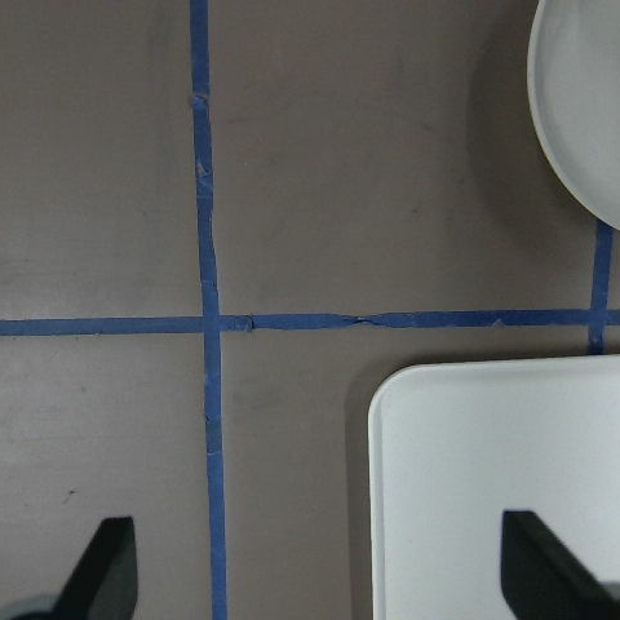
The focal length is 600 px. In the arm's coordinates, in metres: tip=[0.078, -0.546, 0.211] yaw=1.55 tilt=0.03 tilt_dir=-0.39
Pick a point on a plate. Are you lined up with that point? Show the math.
Plate: pixel (605, 57)
Going straight down, the gripper lands at: (293, 364)
Error right in the image ≈ 0.178 m
Error up in the image ≈ 0.176 m
Image right, in the arm's axes = (cos(yaw), sin(yaw)) = (cos(1.55), sin(1.55)) = (0.021, 1.000)
Image up, in the arm's axes = (-sin(yaw), cos(yaw)) = (-1.000, 0.021)
Move = error right * image right + error up * image up = 0.178 * (0.021, 1.000) + 0.176 * (-1.000, 0.021) = (-0.172, 0.182) m
New position = tip + move = (0.078, -0.546) + (-0.172, 0.182) = (-0.094, -0.364) m
Distance to move = sqrt((-0.172)^2 + 0.182^2) = 0.250 m
Lined up (within 0.02 m)? 0.250 >= 0.02, so no
